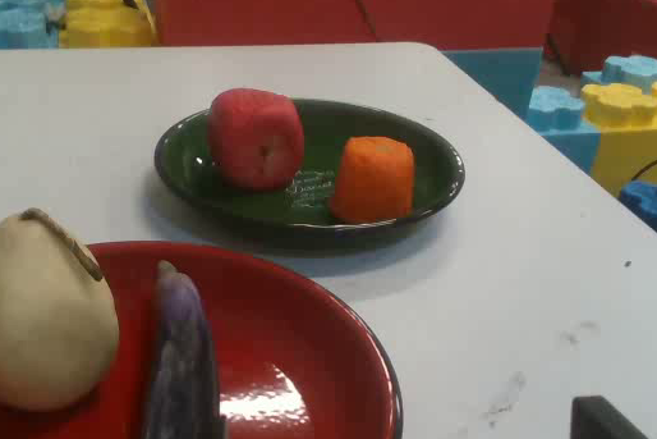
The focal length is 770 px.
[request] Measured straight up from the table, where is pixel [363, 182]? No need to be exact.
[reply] around 36 mm
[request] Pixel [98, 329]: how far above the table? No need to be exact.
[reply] around 50 mm
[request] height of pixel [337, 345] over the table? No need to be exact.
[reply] around 24 mm
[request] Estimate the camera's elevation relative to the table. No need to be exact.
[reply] around 263 mm
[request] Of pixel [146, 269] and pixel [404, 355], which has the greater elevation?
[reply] pixel [146, 269]
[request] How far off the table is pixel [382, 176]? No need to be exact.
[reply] around 41 mm
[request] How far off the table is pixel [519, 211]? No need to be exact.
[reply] around 0 mm
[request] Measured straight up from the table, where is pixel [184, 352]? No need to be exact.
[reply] around 33 mm
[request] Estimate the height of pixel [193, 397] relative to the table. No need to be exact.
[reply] around 33 mm
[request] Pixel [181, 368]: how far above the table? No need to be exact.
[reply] around 33 mm
